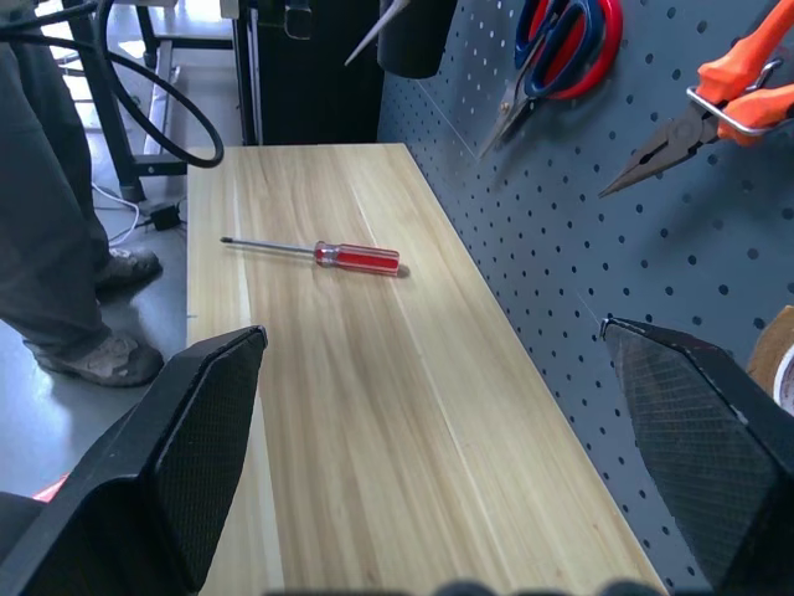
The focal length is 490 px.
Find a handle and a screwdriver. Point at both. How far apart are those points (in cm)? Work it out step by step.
Handle: pixel (726, 77), depth ≈ 20.2 cm
Screwdriver: pixel (351, 257), depth ≈ 47.5 cm
Difference across the image ≈ 18.6 cm
Depth difference = 47.5 - 20.2 = 27.3 cm
Straight-line distance = sqrt(difference across the image^2 + depth difference^2) = sqrt(18.6^2 + 27.3^2) = 33.0 cm
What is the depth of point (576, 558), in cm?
32.0
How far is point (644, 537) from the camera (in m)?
0.327
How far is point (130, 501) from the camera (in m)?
0.059
